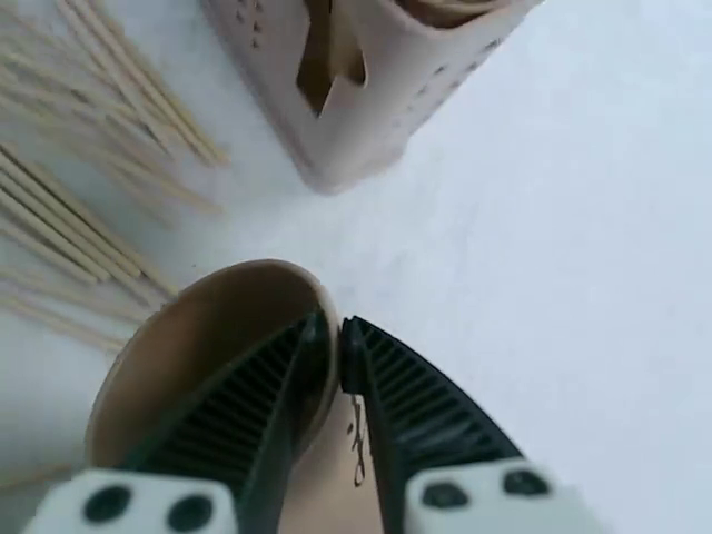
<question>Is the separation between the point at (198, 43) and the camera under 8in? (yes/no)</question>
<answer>no</answer>
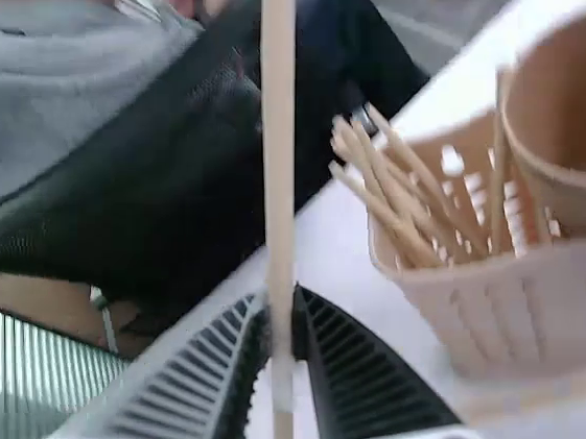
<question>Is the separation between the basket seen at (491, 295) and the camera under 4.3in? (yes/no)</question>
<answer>no</answer>
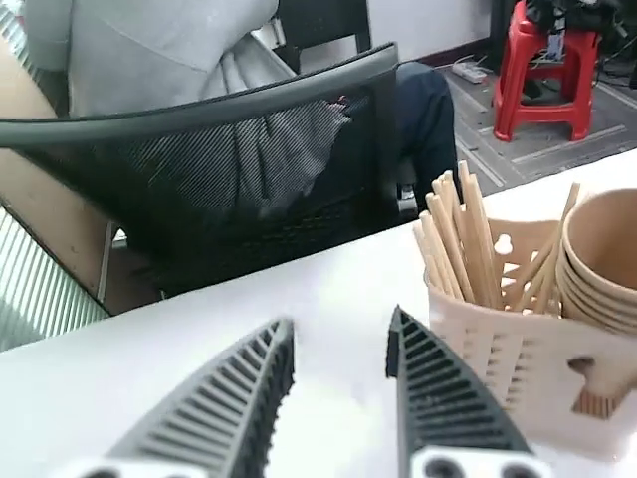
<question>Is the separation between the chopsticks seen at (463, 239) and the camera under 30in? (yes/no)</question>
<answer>yes</answer>
